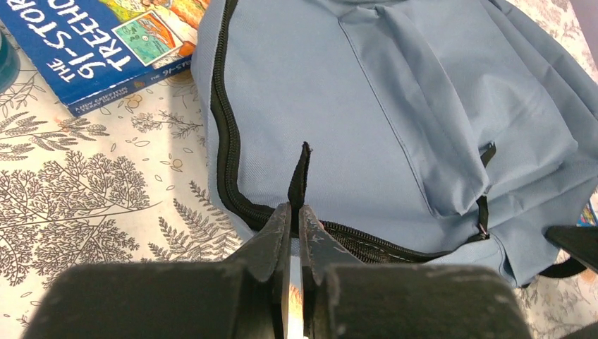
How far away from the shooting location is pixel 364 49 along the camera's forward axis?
1.017 feet

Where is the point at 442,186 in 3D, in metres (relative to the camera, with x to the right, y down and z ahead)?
(0.131, 0.012, 0.278)

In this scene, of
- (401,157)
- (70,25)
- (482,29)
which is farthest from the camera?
(482,29)

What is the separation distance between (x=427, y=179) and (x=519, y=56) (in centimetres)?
18.7

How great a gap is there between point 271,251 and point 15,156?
23.8 cm

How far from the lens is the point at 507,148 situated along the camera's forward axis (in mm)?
298

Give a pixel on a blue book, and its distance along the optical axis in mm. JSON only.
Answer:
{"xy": [92, 42], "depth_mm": 230}

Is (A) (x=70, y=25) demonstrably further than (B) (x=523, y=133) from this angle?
No

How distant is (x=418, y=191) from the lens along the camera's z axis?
28.8 cm

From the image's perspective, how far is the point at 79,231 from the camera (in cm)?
21.8

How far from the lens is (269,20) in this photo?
29.0cm

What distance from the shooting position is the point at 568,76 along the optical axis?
0.318 meters

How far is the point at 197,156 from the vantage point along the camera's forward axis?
261 mm

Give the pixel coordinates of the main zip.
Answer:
[226, 141]

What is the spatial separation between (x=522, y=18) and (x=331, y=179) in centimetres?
30.4

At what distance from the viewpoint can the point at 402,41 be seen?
1.006 ft

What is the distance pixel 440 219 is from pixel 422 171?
0.155 feet

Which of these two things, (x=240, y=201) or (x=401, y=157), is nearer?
(x=240, y=201)

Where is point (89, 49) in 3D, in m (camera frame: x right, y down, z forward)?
(-0.160, -0.093, 0.227)
